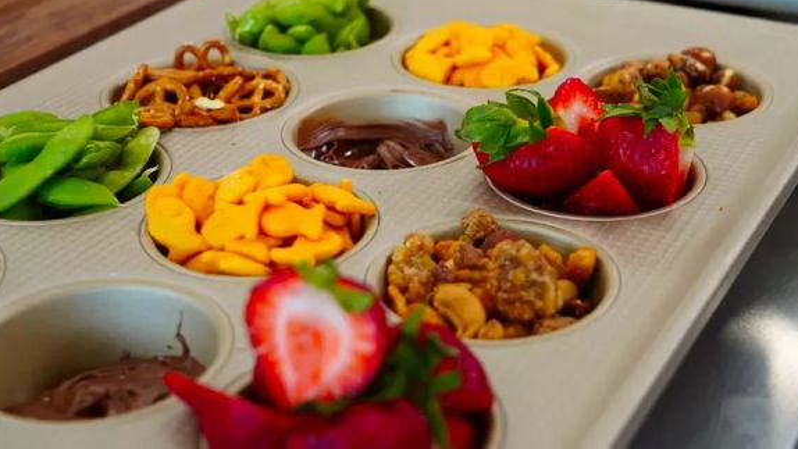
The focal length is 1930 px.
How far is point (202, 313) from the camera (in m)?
0.52
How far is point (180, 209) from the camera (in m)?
0.55
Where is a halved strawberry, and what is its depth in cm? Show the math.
Pixel: (314, 337)
Edges: (248, 302), (377, 370)
Size in pixels = √((377 − 248)² + (370 − 302)²) = 146 px
True size ≈ 3.4 cm
Distance from the camera = focal length × true size / size in pixels = 1930 × 3.4 / 146 = 44.9 cm
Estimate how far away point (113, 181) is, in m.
0.58
